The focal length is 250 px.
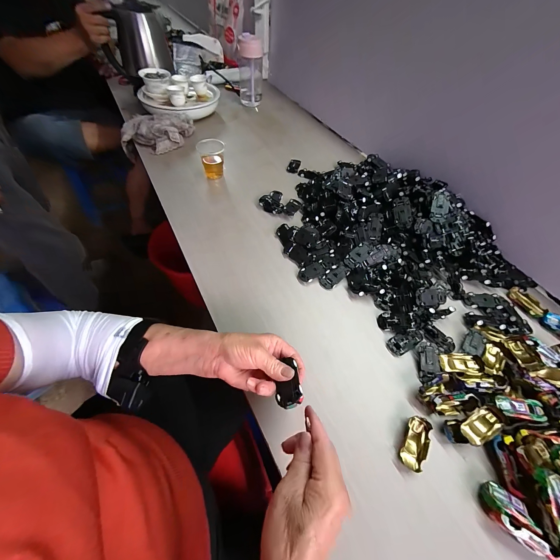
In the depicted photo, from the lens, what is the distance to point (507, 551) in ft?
0.900

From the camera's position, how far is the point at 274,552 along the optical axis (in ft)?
0.608

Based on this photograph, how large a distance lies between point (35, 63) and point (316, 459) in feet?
4.391

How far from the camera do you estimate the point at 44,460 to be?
0.192 metres

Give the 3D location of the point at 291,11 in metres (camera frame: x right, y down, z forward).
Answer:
(0.034, -0.767, 0.706)

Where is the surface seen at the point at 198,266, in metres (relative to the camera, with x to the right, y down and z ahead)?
(-0.162, -0.026, 0.491)

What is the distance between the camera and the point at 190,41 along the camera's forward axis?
0.974m

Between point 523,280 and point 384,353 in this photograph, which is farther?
point 523,280

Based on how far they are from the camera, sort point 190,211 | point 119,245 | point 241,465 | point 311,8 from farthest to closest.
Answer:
point 119,245 > point 311,8 > point 190,211 > point 241,465

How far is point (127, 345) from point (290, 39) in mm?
1046

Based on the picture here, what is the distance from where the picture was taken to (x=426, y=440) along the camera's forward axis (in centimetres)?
33.0

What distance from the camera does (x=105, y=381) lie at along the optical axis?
31.6 centimetres

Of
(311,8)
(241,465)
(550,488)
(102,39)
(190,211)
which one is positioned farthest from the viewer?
(102,39)

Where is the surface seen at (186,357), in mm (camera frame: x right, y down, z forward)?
(-121, 101, 320)

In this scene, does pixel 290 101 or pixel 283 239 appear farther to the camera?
pixel 290 101

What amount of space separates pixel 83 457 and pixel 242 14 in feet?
4.471

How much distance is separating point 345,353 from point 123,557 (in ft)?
1.080

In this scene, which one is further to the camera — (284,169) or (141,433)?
(284,169)

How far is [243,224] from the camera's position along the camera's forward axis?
555mm

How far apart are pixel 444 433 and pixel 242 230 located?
0.493m

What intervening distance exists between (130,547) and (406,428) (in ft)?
1.092

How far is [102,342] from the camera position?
321mm

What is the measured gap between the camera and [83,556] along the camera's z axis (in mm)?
180
